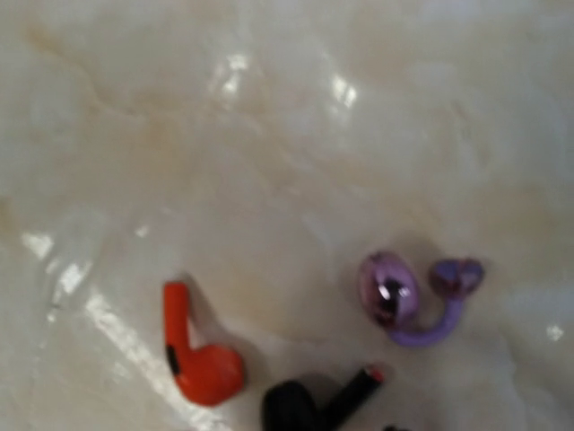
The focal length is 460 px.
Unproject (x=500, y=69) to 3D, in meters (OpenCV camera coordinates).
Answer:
(0.057, -0.038, 0.110)

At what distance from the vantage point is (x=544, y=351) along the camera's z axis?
0.346 ft

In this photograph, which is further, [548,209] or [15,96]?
[15,96]

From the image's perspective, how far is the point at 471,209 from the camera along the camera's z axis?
109 mm

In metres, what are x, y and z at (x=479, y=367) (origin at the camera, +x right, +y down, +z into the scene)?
(0.050, 0.038, 0.108)

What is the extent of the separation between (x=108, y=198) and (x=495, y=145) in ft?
0.34

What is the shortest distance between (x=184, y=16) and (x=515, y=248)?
10.8cm

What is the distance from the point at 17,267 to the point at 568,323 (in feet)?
0.51

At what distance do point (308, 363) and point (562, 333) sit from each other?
67 mm

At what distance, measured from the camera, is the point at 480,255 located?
0.11 metres

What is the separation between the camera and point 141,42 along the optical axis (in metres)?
0.12

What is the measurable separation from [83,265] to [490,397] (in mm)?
115

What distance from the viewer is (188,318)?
0.12 meters

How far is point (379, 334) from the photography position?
0.11m

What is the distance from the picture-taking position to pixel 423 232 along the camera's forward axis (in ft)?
0.36

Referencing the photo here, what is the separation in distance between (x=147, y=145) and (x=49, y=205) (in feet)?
0.12

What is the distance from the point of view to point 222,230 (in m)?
0.12

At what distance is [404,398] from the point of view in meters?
0.11

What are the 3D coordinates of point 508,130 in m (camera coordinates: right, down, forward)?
(0.058, -0.022, 0.109)
